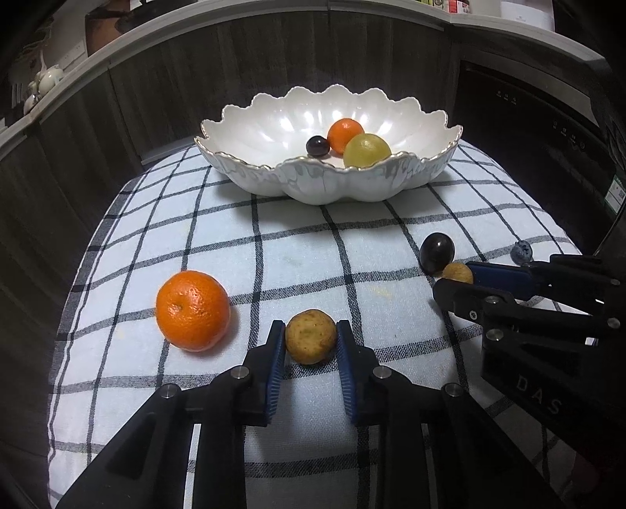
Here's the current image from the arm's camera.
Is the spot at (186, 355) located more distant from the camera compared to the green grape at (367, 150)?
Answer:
No
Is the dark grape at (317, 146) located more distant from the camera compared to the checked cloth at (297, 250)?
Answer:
Yes
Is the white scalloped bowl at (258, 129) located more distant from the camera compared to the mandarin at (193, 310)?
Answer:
Yes
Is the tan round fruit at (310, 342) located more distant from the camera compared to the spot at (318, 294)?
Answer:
No
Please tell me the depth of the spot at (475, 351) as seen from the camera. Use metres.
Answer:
It's 0.113 m away.
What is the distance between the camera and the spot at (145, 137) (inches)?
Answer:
The spot at (145, 137) sits about 19.2 in away.
